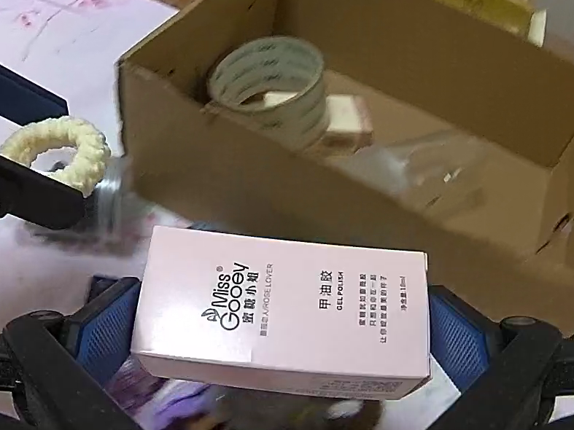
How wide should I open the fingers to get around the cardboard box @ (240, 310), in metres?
0.04 m.
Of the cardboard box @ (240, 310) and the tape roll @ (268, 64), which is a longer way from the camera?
The tape roll.
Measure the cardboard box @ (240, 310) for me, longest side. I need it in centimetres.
7 cm.
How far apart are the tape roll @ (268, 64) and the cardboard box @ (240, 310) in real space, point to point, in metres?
0.31 m.
